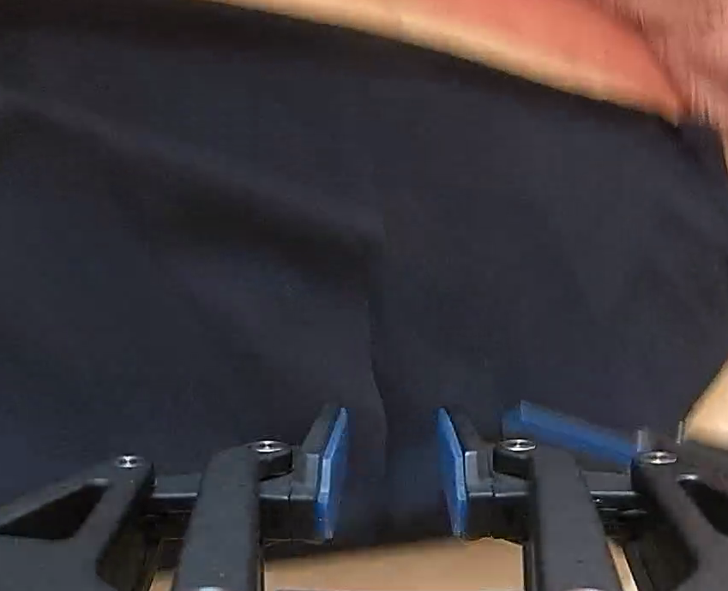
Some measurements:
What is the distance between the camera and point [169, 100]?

Its depth is about 19.2 cm.

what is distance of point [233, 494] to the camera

9.0 cm.

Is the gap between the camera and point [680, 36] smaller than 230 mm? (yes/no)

no

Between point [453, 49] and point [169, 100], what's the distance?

~15.9 cm

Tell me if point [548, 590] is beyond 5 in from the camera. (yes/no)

no

